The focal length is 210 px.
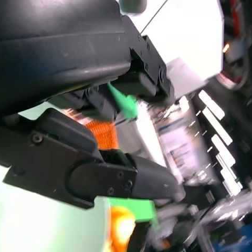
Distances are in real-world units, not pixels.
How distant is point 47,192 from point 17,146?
0.019m

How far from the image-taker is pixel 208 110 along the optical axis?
517.1 centimetres

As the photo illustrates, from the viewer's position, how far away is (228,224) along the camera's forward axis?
8.866 feet

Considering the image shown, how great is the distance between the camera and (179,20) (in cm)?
187.8

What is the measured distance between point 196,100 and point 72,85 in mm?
5444

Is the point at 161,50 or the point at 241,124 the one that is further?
the point at 241,124

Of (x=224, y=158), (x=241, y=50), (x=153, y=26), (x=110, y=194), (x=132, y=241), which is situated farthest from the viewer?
(x=224, y=158)

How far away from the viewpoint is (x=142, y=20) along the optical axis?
1.818m

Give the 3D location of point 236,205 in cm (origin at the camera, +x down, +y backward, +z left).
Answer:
(89.7, -225.4, -125.2)

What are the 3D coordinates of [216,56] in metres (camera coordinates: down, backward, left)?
(-0.757, -2.199, -0.991)

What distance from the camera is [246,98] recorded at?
4.393 m

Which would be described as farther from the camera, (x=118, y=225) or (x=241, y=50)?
(x=241, y=50)

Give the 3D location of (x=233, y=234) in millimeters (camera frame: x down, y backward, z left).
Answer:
(1469, -2685, -1459)

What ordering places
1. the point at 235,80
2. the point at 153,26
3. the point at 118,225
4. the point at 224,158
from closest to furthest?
the point at 118,225, the point at 153,26, the point at 235,80, the point at 224,158

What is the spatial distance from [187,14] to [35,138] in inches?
84.32

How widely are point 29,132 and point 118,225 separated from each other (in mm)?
328

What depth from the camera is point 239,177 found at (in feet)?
17.099

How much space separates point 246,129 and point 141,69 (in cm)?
534.2

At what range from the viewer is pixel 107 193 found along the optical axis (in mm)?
91

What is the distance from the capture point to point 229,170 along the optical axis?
17.441 ft

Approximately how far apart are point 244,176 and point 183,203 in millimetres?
4061

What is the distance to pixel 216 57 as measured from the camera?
2.202 metres

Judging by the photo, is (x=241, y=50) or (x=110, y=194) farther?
(x=241, y=50)
